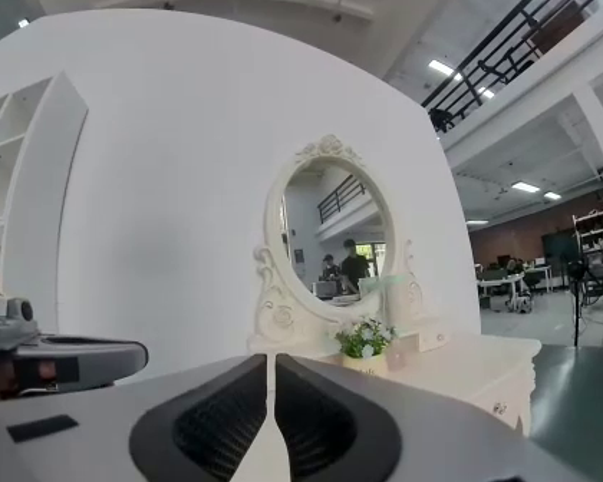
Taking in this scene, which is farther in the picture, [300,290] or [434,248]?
[434,248]

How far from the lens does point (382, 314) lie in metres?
0.732

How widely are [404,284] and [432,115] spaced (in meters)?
3.879

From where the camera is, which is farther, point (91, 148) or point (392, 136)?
point (392, 136)

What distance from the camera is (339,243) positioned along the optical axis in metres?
0.847

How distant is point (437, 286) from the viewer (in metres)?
0.871

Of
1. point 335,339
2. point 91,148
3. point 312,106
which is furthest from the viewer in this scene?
point 312,106

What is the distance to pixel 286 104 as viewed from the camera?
0.899 metres

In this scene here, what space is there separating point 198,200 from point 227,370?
719 mm

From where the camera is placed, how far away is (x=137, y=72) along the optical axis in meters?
0.733

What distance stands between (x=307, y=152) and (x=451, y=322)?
3.137 feet

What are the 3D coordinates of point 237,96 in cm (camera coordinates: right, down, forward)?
(-26.6, -64.5, 84.0)

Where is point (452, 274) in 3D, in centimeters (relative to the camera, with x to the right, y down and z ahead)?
(71.7, 15.0, 92.7)

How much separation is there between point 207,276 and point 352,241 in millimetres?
561

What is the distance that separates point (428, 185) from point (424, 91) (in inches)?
195.84

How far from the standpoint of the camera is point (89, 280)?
1.710ft

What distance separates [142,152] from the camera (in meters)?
0.668

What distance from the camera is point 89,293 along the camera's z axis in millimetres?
512

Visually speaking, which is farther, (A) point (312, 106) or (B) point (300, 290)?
(A) point (312, 106)

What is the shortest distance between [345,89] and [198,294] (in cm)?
119.8

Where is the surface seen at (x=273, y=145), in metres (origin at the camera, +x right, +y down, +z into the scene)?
(-0.106, -0.383, 0.826)

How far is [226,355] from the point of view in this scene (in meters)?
0.611

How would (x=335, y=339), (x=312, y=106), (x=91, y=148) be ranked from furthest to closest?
(x=312, y=106)
(x=91, y=148)
(x=335, y=339)
